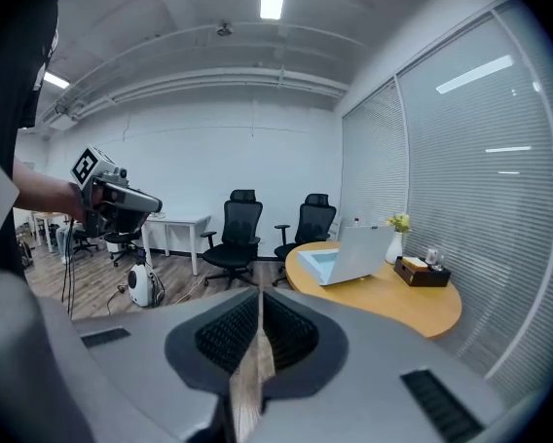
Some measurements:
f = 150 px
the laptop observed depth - 1.8 feet
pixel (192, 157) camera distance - 6.5 feet
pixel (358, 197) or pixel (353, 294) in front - pixel (353, 294)
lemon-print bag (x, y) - no lemon-print bag in this image
